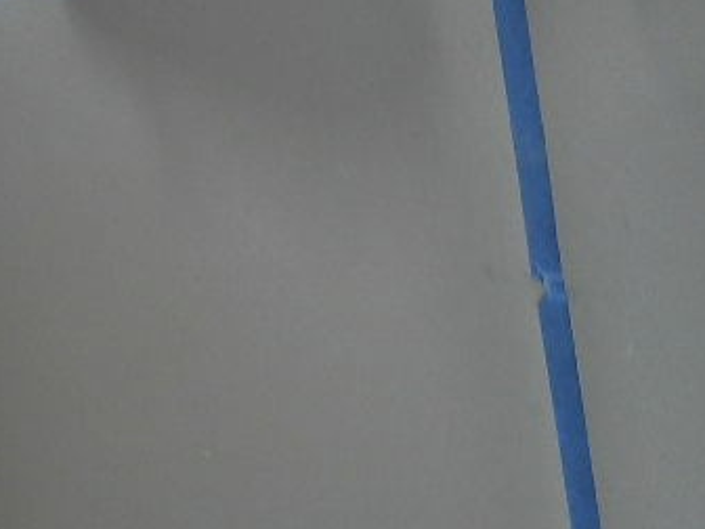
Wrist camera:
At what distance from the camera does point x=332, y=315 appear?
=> 34.2 centimetres
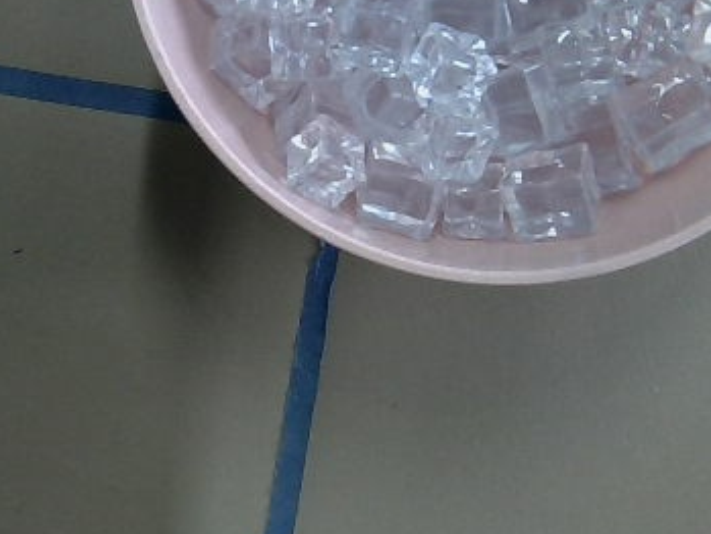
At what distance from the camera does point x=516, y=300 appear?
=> 35.4 centimetres
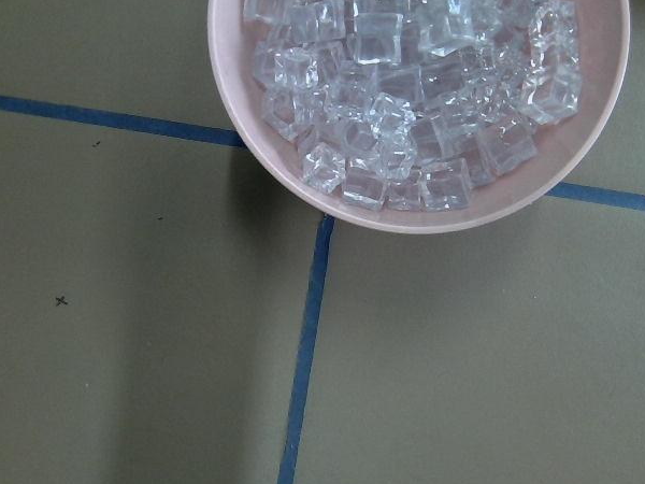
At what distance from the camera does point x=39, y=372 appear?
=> 34.3 centimetres
